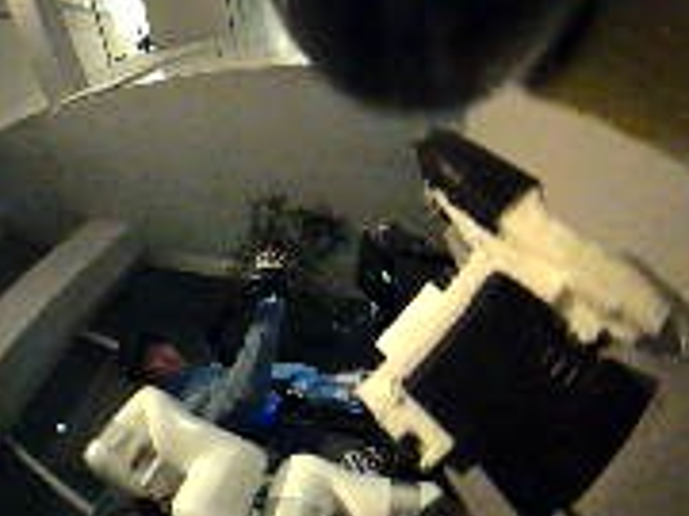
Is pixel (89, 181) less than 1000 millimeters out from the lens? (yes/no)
No
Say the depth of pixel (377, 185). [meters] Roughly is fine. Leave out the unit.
1.98
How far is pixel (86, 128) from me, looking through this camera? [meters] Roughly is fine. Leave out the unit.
1.74
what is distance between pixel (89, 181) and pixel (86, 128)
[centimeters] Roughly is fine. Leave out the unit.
61
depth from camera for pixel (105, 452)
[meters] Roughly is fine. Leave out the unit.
0.27
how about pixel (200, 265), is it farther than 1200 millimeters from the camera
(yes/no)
Yes
